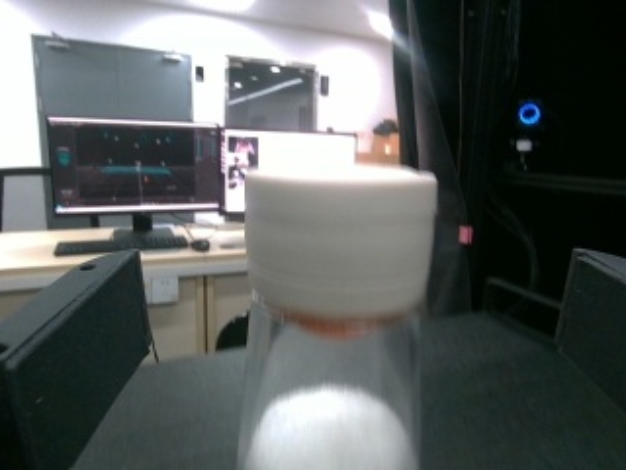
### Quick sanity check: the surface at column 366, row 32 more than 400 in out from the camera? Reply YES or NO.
NO

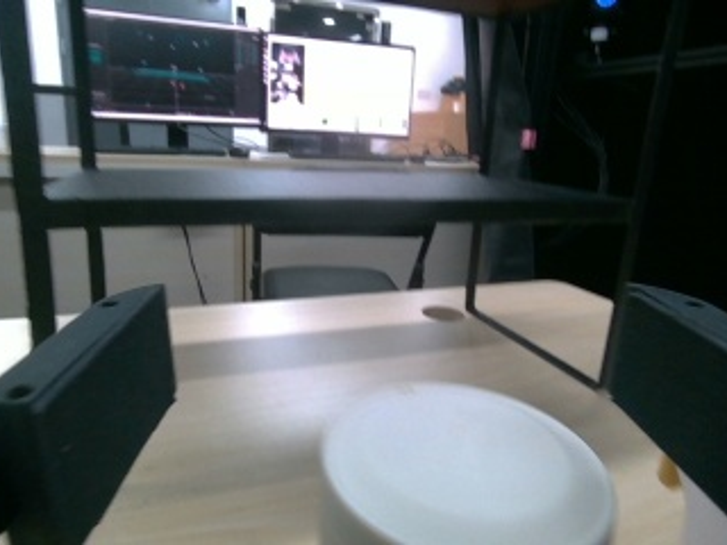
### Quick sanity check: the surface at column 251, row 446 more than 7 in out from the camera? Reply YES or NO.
YES

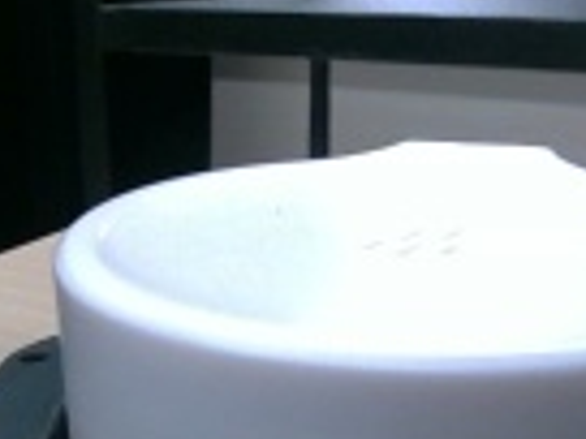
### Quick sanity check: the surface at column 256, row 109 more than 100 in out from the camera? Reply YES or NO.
NO

